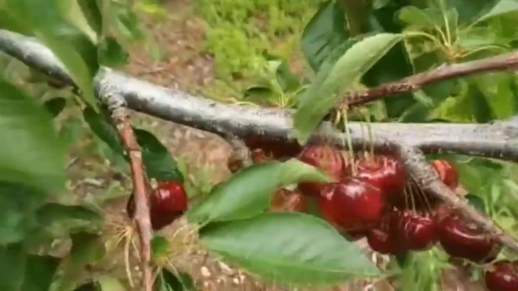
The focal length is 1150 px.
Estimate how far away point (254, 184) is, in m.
0.438
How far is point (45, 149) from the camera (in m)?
0.360
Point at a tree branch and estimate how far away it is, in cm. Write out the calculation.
Position in the image: (136, 179)
Edges: (108, 87), (152, 288)
Size in pixels = √((152 − 108)² + (288 − 87)²) = 206 px
Real size ≈ 7.4 cm
Distance from the camera = focal length × real size / size in pixels = 1150 × 7.4 / 206 = 41.3 cm
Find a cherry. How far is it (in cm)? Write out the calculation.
Position in the image: (351, 204)
Edges: (318, 198), (382, 209)
Size in pixels = √((382 − 318)² + (209 − 198)²) = 65 px
Real size ≈ 2.7 cm
Distance from the camera = focal length × real size / size in pixels = 1150 × 2.7 / 65 = 47.8 cm
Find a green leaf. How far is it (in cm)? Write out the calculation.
Position in the image: (288, 248)
Edges: (201, 233), (376, 269)
Size in pixels = √((376 − 201)² + (269 − 233)²) = 179 px
Real size ≈ 6.4 cm
Distance from the camera = focal length × real size / size in pixels = 1150 × 6.4 / 179 = 41.1 cm
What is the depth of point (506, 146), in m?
0.459
